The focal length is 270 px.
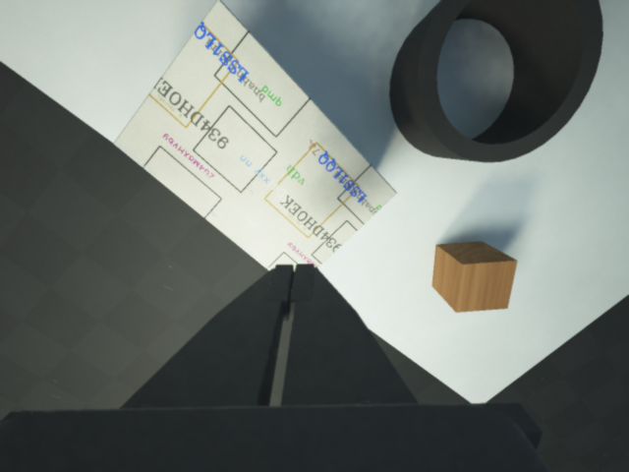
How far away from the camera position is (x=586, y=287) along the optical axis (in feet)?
0.80

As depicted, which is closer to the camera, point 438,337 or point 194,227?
point 194,227

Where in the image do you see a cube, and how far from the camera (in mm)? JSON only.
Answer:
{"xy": [473, 276], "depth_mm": 190}

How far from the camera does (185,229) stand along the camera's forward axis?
21.1 cm

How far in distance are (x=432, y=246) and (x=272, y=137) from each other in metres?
0.16

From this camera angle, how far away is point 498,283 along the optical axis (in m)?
0.19

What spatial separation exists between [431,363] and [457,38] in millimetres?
269

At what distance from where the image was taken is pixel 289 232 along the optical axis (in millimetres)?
154

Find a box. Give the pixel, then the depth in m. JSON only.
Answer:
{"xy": [253, 148], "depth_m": 0.138}

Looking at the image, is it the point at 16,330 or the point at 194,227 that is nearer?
the point at 194,227

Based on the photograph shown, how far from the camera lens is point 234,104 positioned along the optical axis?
0.13 meters

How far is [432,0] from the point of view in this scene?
0.554ft

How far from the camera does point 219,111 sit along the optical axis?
0.13 meters

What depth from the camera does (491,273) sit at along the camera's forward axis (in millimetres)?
190

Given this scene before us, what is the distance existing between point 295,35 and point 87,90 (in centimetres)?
14.0

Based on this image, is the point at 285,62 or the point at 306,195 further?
the point at 285,62

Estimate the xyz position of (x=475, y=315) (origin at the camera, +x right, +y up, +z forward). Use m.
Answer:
(0.148, -0.073, 0.248)

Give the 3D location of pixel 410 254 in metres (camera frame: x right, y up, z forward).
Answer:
(0.080, -0.015, 0.225)

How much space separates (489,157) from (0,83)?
30.8 centimetres
